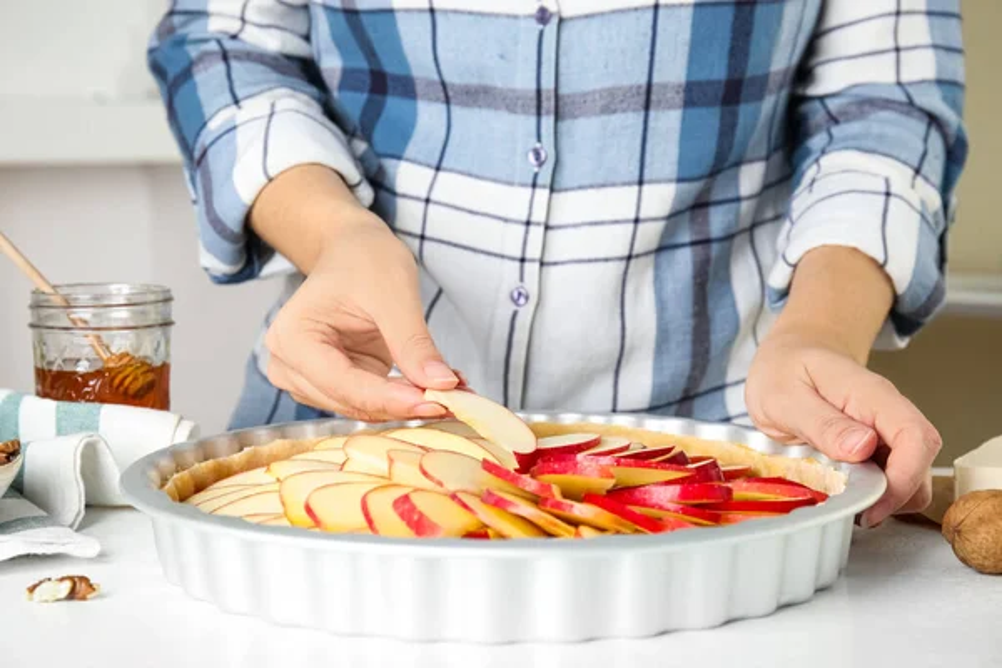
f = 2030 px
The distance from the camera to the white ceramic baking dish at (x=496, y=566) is 741mm.
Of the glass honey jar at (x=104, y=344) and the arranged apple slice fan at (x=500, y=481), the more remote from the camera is the glass honey jar.
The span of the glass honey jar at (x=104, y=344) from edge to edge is 79mm.
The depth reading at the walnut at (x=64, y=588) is 824mm.
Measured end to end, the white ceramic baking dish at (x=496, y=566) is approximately 255mm.
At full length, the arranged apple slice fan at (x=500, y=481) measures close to 261mm.
